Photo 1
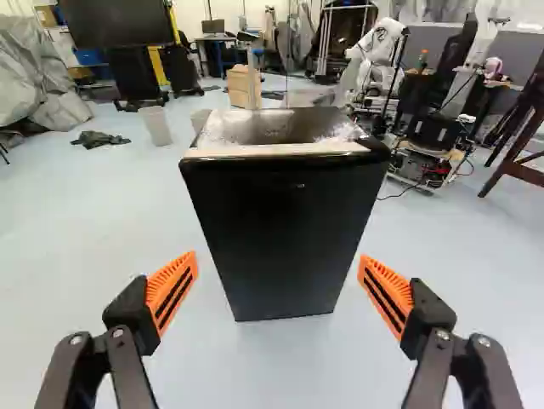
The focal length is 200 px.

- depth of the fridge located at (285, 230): 22.5in
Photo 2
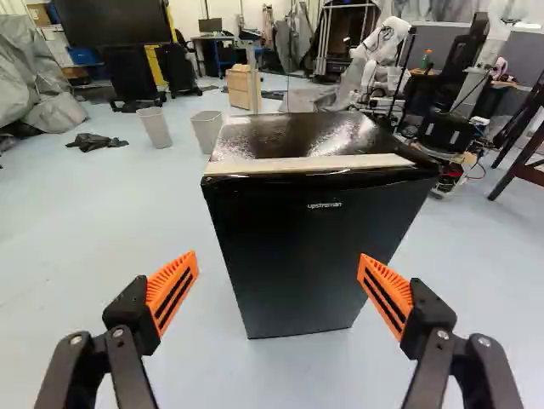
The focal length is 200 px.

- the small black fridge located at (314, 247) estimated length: 34.1in
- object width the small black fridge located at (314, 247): 18.1in
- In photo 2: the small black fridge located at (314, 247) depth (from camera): 20.1in
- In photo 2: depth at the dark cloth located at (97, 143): 95.0in
